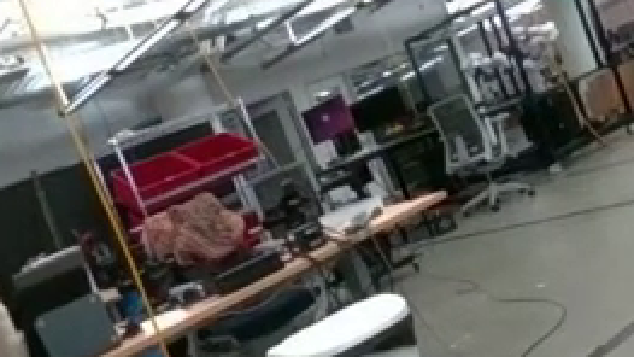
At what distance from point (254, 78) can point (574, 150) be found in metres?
2.464

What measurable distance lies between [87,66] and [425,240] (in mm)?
2858

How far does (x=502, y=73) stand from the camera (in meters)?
5.903

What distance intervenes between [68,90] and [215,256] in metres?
2.058

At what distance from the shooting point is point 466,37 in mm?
5904

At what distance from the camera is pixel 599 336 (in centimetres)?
321.4

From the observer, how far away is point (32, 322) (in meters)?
2.317

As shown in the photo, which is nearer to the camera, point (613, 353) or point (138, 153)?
point (613, 353)

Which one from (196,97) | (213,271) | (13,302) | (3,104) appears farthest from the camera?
(196,97)

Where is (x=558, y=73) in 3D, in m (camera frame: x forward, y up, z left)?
(5.853, 0.719, -1.675)

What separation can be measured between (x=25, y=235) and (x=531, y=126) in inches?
145.21

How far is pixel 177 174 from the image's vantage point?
15.648 ft

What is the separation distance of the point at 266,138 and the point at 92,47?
131.5cm

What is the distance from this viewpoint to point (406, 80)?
580.5 centimetres

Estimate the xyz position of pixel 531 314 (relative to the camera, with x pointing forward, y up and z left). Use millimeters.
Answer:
(3793, -656, -1005)

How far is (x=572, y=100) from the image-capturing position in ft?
19.174

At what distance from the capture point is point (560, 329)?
3.463m

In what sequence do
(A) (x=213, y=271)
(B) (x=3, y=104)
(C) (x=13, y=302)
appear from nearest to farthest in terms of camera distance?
(C) (x=13, y=302)
(A) (x=213, y=271)
(B) (x=3, y=104)

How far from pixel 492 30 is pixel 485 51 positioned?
0.518ft

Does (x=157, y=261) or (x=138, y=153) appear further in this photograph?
(x=138, y=153)

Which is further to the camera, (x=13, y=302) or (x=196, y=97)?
(x=196, y=97)

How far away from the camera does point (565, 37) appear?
229.94 inches

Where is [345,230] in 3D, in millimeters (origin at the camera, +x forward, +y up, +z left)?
(3104, -210, -104)
